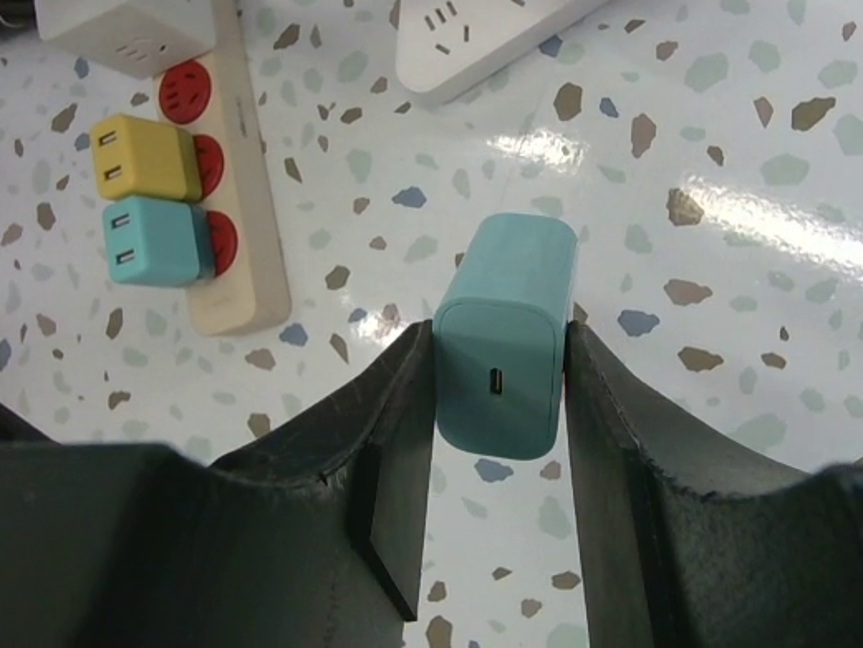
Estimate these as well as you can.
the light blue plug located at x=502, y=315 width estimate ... 2.6 cm
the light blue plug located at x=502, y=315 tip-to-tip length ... 5.6 cm
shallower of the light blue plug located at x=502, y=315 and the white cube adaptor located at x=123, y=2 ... the light blue plug
